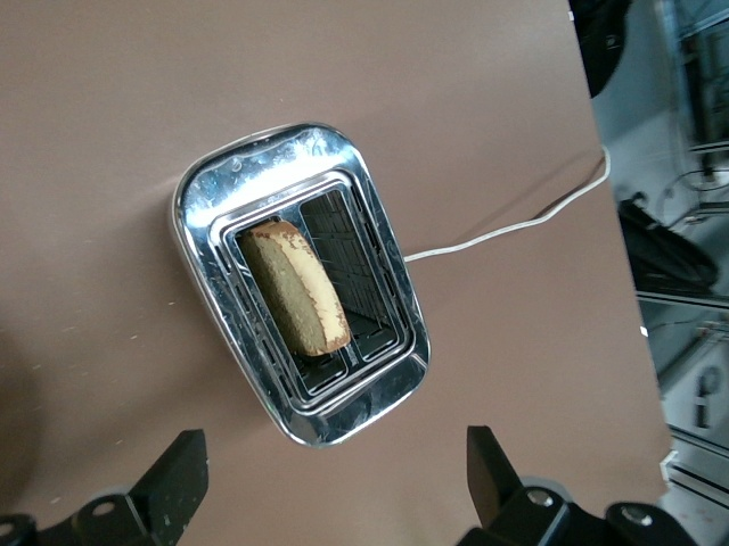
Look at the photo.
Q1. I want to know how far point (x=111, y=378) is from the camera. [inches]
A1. The camera is 17.4 inches from point (x=111, y=378).

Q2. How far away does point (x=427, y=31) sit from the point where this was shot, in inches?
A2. 21.9 inches, roughly.

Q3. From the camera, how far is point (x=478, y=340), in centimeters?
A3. 64.8 centimeters.

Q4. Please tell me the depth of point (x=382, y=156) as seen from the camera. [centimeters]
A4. Roughly 54.8 centimeters.

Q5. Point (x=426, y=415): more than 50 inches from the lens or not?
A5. No.

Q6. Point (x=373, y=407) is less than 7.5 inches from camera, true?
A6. No.

